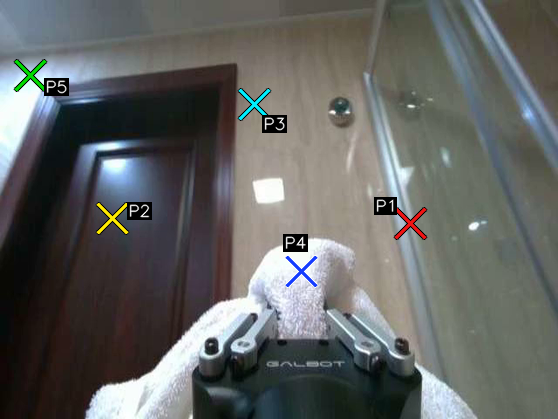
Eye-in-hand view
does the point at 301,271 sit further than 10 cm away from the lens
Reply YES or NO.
YES.
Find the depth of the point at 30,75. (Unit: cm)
118.9 cm.
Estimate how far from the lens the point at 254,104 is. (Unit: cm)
106.8 cm.
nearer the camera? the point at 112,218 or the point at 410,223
The point at 410,223.
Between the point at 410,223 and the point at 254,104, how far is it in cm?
63.8 cm.
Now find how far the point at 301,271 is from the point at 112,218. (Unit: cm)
103.4 cm.
